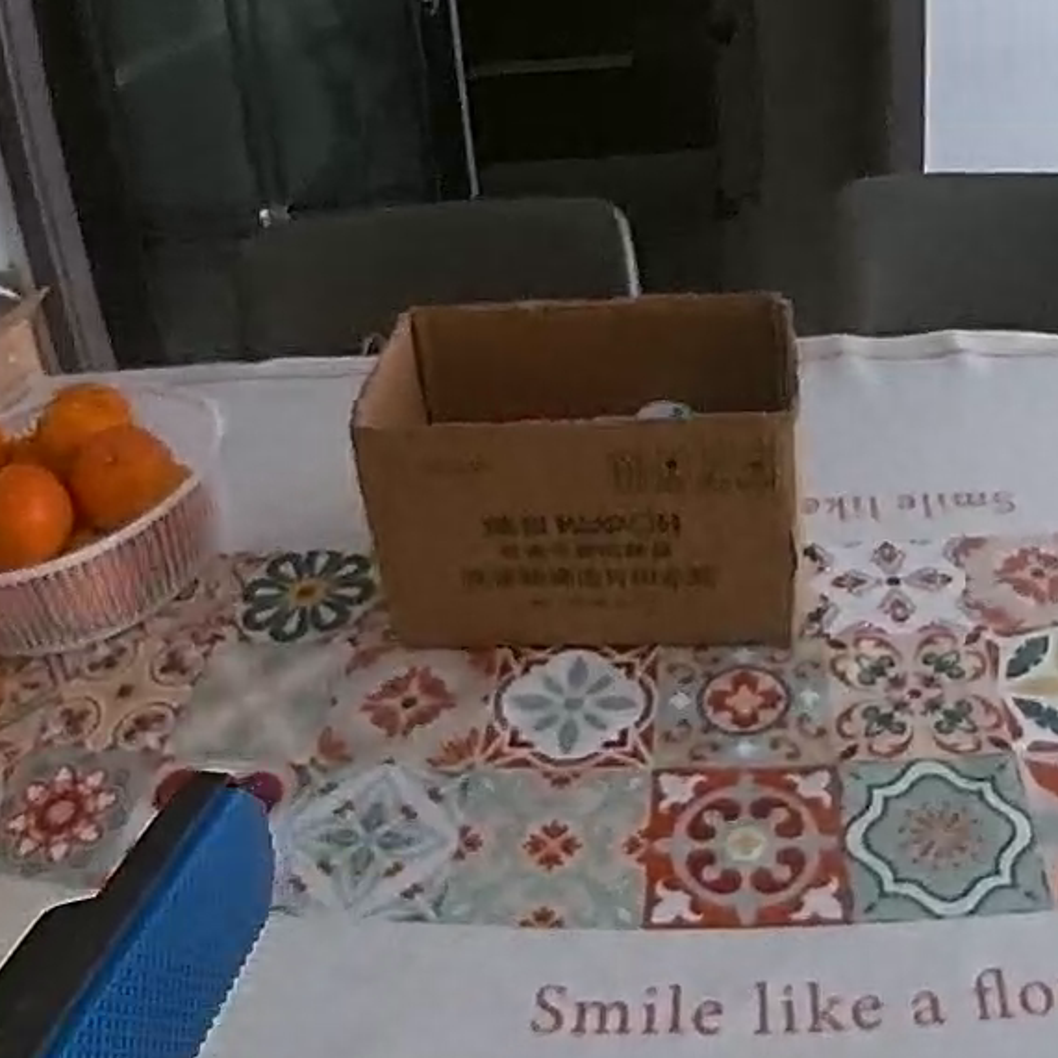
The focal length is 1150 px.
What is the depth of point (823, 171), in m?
1.969
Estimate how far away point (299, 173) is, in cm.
186.0
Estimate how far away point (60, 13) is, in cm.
168.2
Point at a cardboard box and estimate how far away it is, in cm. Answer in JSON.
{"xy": [530, 512], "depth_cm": 59.5}
